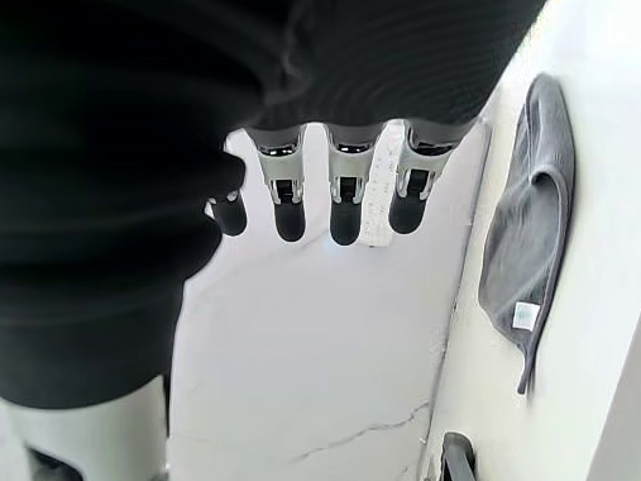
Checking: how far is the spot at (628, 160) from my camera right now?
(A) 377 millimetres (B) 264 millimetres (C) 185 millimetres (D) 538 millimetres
(B) 264 millimetres
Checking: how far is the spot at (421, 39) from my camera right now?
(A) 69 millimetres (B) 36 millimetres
(A) 69 millimetres
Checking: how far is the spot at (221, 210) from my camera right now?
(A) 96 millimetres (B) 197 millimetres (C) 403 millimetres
(B) 197 millimetres
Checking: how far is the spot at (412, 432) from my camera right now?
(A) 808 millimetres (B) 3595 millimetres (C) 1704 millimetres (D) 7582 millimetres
(A) 808 millimetres
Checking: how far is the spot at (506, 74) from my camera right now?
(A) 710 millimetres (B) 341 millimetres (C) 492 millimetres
(A) 710 millimetres
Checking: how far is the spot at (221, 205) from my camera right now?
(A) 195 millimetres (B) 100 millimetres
(A) 195 millimetres
